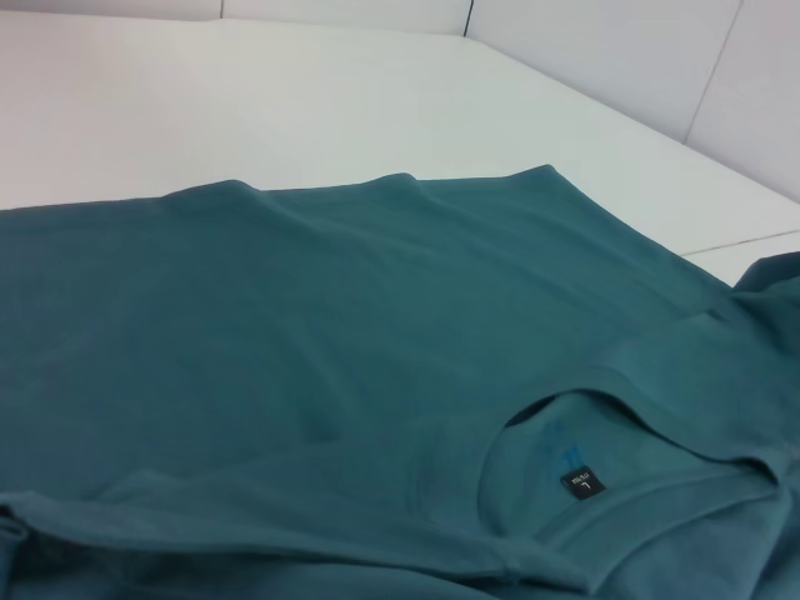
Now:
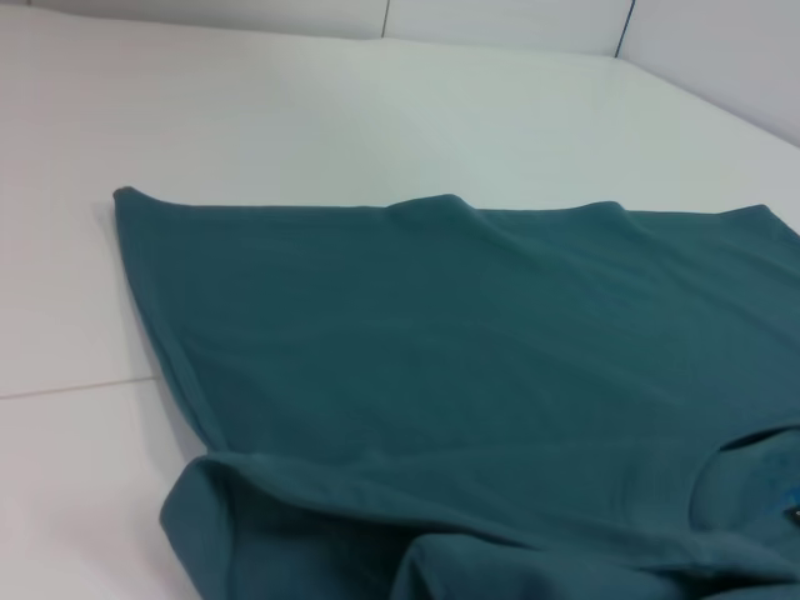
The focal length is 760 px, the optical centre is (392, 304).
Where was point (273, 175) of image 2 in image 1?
[89, 175]
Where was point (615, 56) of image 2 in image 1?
[463, 35]
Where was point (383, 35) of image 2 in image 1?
[221, 16]
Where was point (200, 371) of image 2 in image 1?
out of view
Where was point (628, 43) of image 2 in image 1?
[474, 23]
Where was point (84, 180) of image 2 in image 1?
out of view
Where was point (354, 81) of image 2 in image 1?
[188, 68]
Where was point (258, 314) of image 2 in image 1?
[60, 334]
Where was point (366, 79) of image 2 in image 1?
[202, 65]
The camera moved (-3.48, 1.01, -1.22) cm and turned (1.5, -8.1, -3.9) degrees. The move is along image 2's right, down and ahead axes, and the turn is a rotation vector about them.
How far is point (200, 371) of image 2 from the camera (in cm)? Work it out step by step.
Same point in image 1: out of view, so can't triangulate
Depth ≈ 34.0 cm
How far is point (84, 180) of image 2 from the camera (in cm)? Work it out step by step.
Same point in image 1: out of view, so can't triangulate
Depth ≈ 47.4 cm
